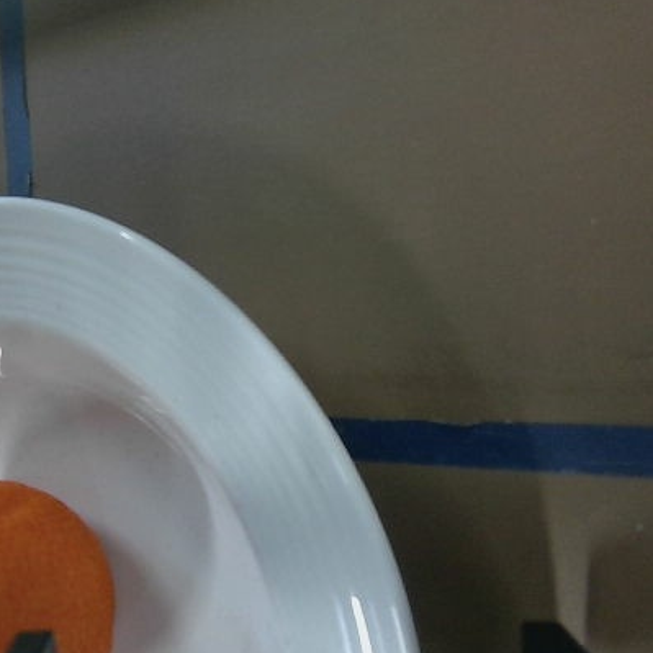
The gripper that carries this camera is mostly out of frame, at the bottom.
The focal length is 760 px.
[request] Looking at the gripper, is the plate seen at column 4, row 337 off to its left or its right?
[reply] Left
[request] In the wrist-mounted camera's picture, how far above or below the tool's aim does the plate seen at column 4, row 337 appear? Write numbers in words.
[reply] Up six centimetres
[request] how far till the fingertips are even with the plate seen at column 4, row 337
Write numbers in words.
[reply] Four centimetres
